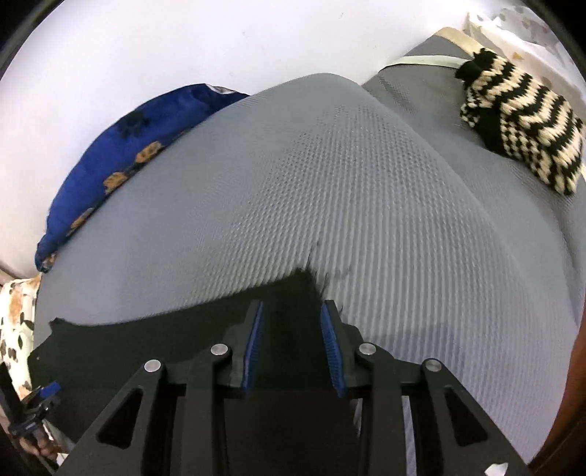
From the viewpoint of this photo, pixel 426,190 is 6.0 in away.
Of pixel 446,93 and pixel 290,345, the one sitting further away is pixel 446,93.
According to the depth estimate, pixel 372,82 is 14.6 in from the camera.
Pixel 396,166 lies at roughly 6.7 in from the camera.
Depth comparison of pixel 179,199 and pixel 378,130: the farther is pixel 179,199.
